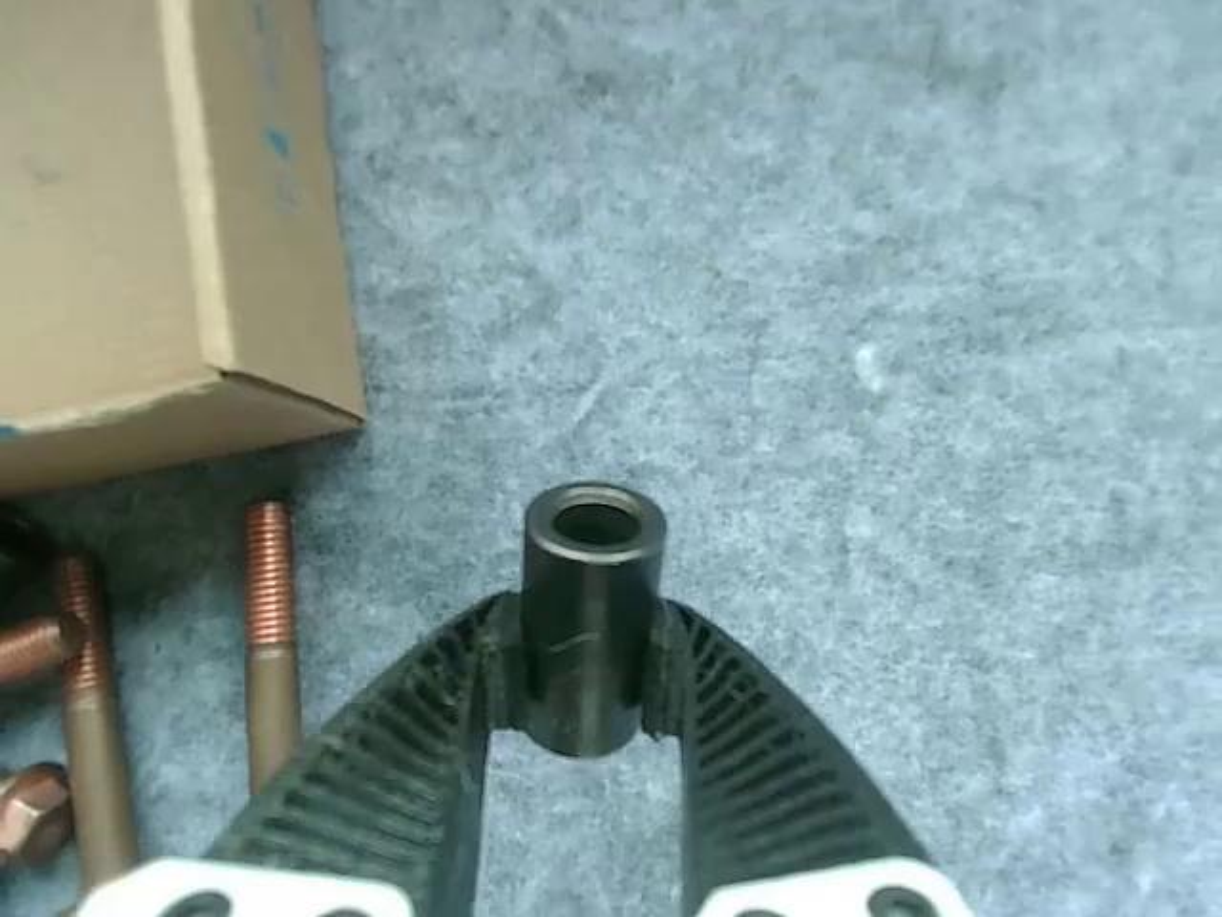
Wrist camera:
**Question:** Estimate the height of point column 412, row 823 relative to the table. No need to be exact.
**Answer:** 3 inches

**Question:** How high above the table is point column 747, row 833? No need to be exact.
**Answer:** 3 inches

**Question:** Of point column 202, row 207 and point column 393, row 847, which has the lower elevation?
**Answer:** point column 202, row 207

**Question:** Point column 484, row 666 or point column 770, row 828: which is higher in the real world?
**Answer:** point column 770, row 828

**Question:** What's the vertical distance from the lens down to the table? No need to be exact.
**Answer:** 7 inches

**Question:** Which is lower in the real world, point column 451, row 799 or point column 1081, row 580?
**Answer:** point column 1081, row 580

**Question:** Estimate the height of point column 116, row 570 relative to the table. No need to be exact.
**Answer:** 0 inches

